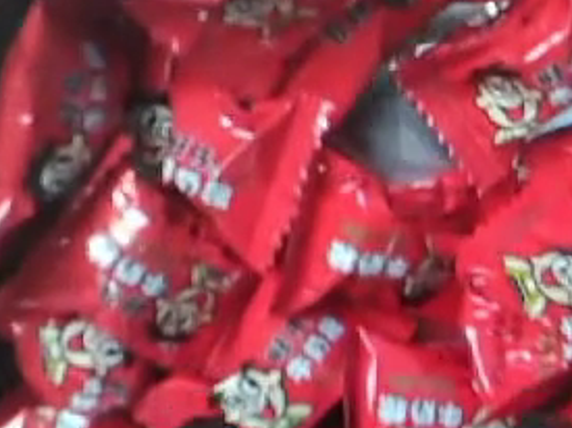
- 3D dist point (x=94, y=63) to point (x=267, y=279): 4.3 centimeters.
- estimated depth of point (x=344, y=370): 16.7 centimeters.
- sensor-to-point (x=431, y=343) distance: 16.9 centimeters.
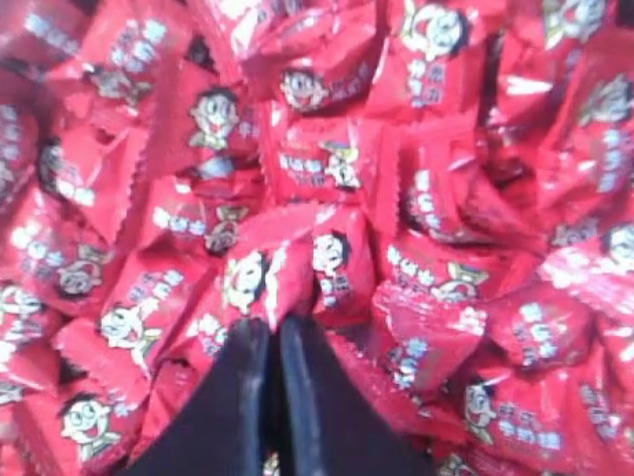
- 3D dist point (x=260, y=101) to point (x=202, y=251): 4.3 centimeters.
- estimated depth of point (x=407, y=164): 15.4 centimeters.
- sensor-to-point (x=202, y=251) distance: 17.7 centimeters.
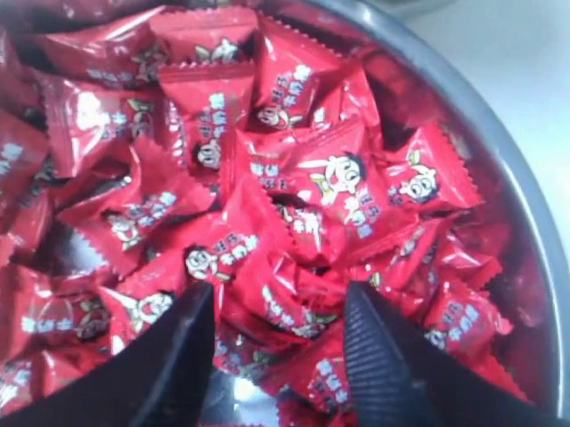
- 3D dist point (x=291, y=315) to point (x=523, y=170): 8.0 centimeters.
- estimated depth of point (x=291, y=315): 12.7 centimeters.
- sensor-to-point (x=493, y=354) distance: 13.6 centimeters.
